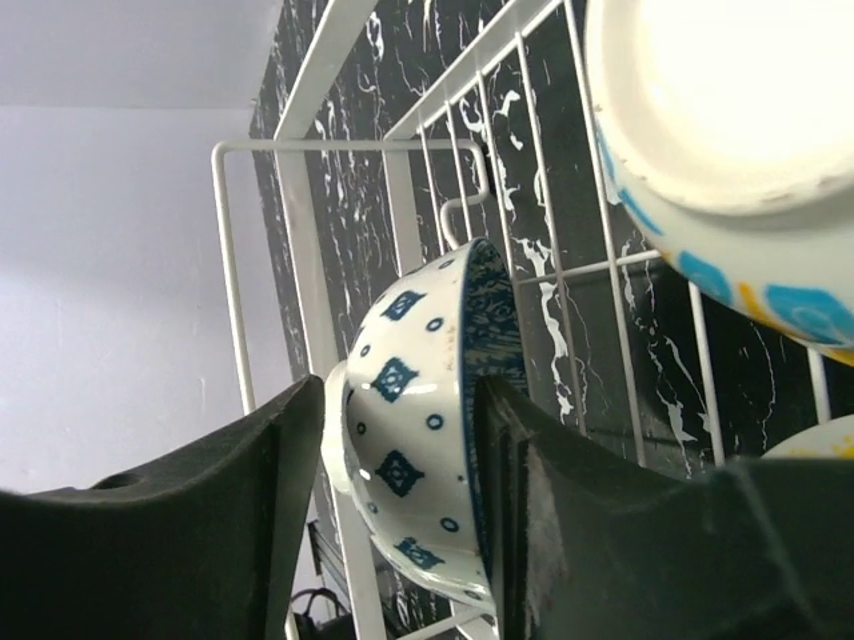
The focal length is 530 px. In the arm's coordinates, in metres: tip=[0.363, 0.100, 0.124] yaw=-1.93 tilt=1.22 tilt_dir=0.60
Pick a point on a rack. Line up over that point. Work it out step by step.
Rack: at (502, 36)
Going straight down, the gripper lands at: (399, 383)
Error right in the picture ~ -0.043 m, after correcting for the viewing angle (in raw pixels, the point is right of the landing spot)
Error up in the picture ~ 0.103 m
Picture right, in the arm's axes = (cos(yaw), sin(yaw)) = (cos(-1.93), sin(-1.93)) = (-0.352, -0.936)
Picture up, in the arm's axes = (-sin(yaw), cos(yaw)) = (0.936, -0.352)
Move = error right * picture right + error up * picture up = -0.043 * (-0.352, -0.936) + 0.103 * (0.936, -0.352) = (0.112, 0.004) m
Goal = tip + move = (0.363, 0.100) + (0.112, 0.004) = (0.475, 0.104) m
Distance to move = sqrt(0.112**2 + 0.004**2) = 0.112 m
Already lined up (within 0.02 m)? 0.112 >= 0.02, so no
